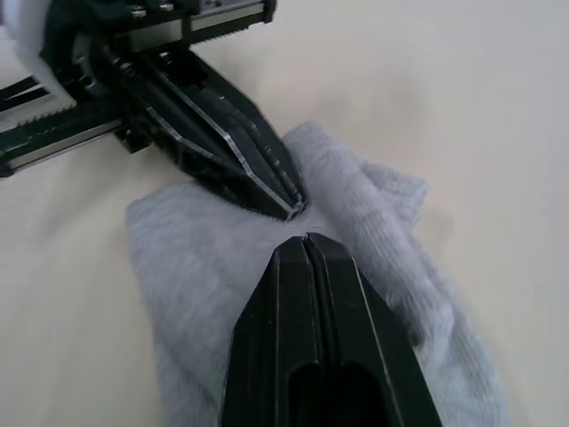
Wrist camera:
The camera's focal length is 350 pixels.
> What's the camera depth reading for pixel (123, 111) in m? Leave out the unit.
0.124
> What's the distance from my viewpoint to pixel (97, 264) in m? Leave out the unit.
0.126
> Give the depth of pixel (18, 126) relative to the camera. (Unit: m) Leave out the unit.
0.111
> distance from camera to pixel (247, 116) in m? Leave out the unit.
0.120
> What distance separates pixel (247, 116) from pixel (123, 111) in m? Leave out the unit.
0.046
